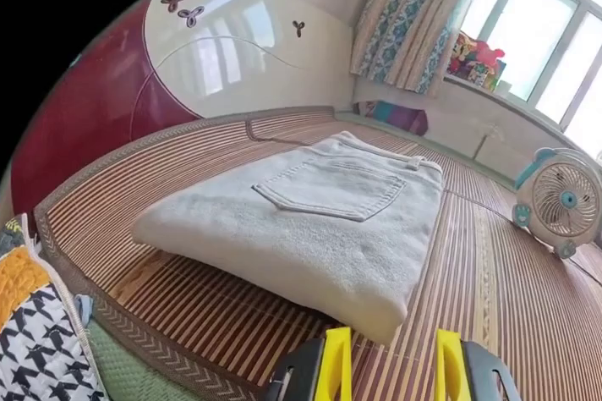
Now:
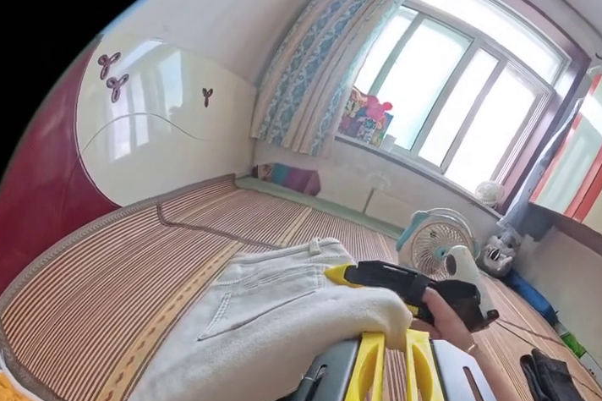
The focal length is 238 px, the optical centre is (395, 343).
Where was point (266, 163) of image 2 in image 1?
[369, 100]
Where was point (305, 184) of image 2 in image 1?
[411, 122]
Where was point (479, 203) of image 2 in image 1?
[601, 170]
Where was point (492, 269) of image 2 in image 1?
out of view
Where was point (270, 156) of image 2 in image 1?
[373, 94]
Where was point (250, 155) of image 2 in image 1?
[351, 92]
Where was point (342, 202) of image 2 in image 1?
[451, 145]
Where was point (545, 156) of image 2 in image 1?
out of view
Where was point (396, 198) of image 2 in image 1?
[511, 148]
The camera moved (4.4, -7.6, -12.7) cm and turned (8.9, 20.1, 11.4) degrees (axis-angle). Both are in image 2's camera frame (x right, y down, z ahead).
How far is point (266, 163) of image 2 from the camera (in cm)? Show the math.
In image 1: (369, 100)
Lens distortion: too large to triangulate
Estimated depth ≈ 133.5 cm
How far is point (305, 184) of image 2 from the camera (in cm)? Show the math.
In image 1: (411, 122)
Lens distortion: too large to triangulate
Estimated depth ≈ 149.6 cm
